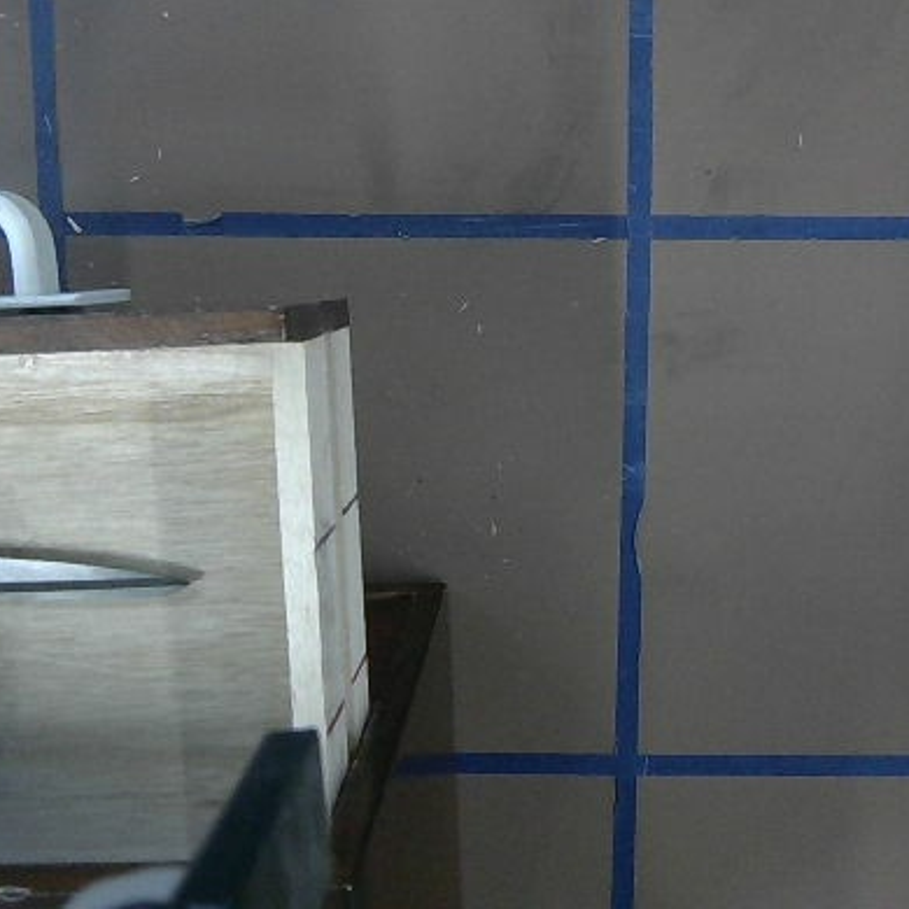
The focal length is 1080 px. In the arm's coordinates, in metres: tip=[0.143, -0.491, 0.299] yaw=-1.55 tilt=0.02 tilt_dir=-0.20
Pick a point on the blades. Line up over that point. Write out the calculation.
Blades: at (24, 579)
Going straight down, the gripper lands at: (595, 432)
Offset right in the picture ≈ -0.186 m
Offset up in the picture ≈ -0.023 m
Picture right, in the arm's axes = (cos(yaw), sin(yaw)) = (cos(-1.55), sin(-1.55)) = (0.021, -1.000)
Picture up, in the arm's axes = (-sin(yaw), cos(yaw)) = (1.000, 0.021)
Move = offset right × picture right + offset up × picture up = -0.186 × (0.021, -1.000) + (-0.023) × (1.000, 0.021) = (-0.027, 0.186) m
New position = tip + move = (0.143, -0.491) + (-0.027, 0.186) = (0.116, -0.305) m
Distance to move = √((-0.027)² + 0.186²) = 0.188 m
Lined up already (within 0.02 m)? 0.188 ≥ 0.02, so no
